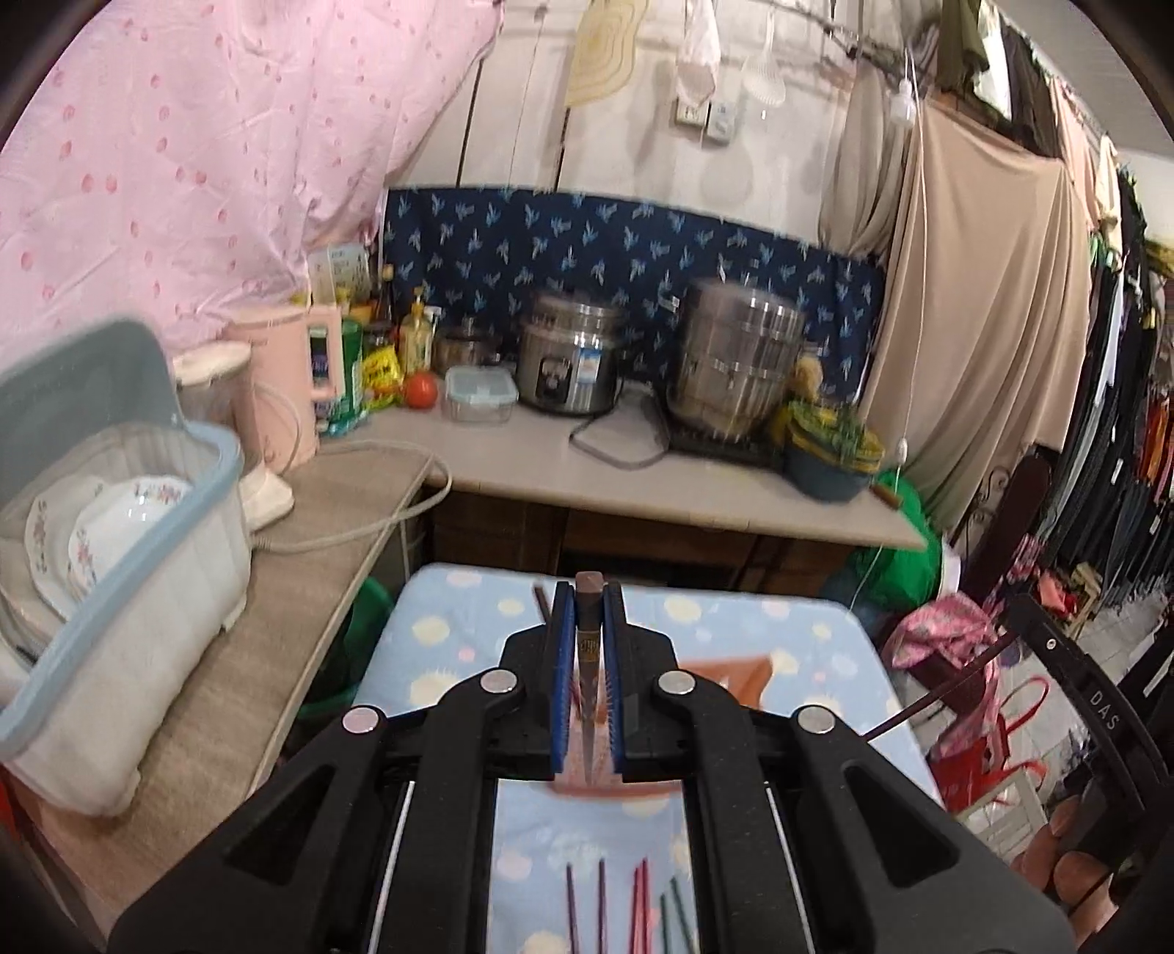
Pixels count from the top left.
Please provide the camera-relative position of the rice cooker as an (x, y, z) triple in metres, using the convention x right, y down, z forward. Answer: (-0.039, -0.246, 0.944)
